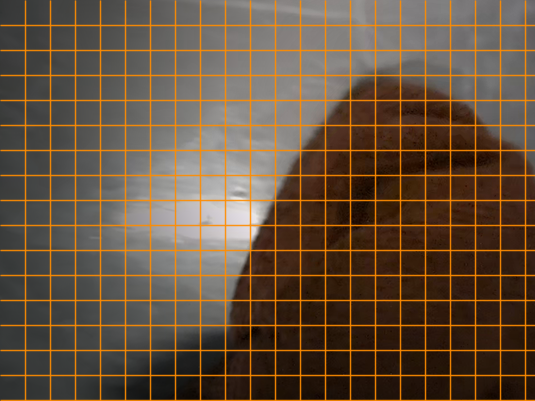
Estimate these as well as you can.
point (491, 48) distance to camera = 7.8 centimetres
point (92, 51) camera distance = 9.3 centimetres
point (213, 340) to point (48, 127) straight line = 7.2 centimetres
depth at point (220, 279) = 10.9 centimetres
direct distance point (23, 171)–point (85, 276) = 3.3 centimetres
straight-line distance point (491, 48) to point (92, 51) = 9.2 centimetres
